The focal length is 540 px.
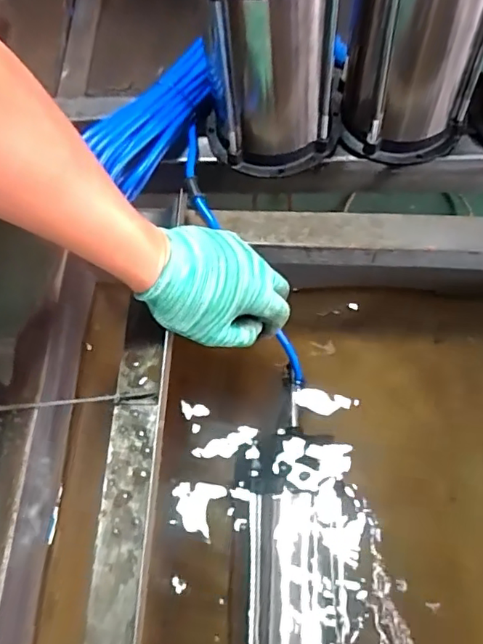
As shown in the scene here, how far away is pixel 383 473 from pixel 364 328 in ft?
0.564

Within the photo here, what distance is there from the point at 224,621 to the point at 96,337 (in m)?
0.346

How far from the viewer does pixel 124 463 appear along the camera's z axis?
1.494ft

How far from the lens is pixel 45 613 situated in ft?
1.723

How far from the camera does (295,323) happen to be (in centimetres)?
64.9

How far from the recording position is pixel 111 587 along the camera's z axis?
16.25 inches

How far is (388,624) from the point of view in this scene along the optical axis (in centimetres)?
45.7

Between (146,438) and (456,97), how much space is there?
0.430 m

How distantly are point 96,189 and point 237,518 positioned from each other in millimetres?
343

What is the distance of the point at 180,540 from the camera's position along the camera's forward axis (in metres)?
0.518

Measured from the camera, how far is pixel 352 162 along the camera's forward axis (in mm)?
587

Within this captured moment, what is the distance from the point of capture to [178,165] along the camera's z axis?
59.8 centimetres

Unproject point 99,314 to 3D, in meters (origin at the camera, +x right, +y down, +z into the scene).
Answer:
(-0.169, -0.004, 0.643)

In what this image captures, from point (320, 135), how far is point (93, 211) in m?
0.293

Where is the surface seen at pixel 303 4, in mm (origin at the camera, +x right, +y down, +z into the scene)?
(48, -238, 428)

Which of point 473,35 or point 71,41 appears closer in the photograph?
point 473,35

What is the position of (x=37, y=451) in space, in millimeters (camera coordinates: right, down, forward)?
(-190, 125, 496)

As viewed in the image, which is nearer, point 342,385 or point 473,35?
point 473,35

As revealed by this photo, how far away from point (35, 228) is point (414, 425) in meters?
0.472

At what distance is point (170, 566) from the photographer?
19.87 inches
